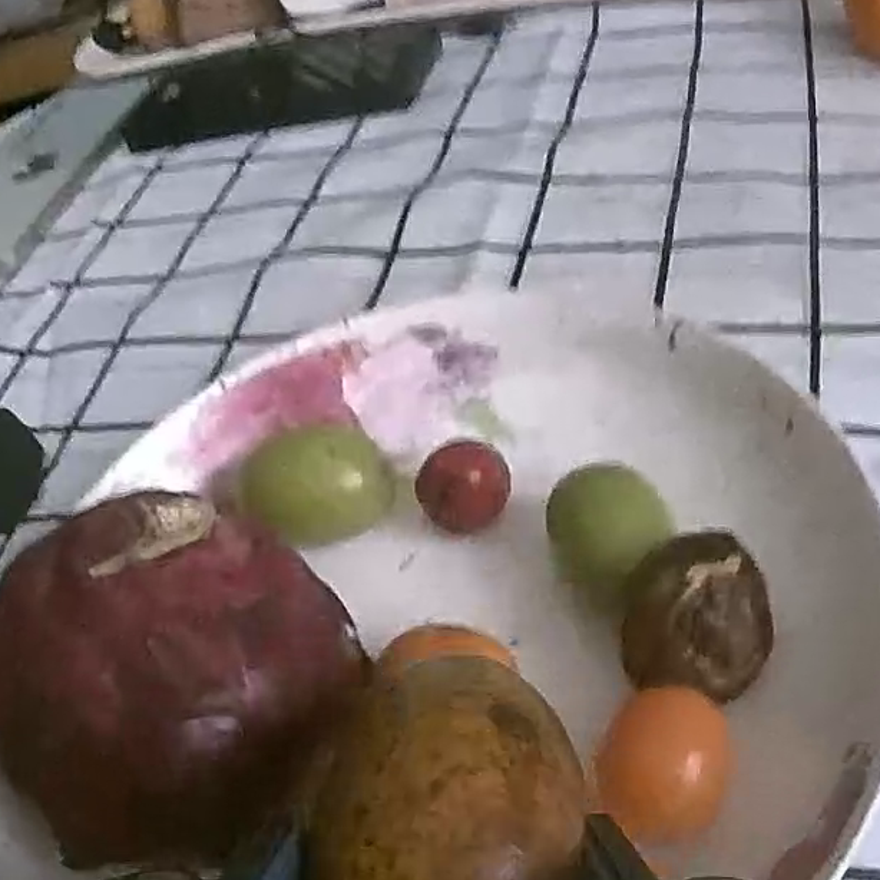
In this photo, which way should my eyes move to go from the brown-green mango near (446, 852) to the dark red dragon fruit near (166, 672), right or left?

left

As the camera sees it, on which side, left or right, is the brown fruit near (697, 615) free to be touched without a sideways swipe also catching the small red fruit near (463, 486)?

right

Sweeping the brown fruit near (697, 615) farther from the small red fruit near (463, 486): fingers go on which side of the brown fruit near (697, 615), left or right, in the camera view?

left

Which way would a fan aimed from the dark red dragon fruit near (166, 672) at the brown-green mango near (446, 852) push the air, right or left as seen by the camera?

right

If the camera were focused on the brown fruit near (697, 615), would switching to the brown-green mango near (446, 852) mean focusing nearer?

yes

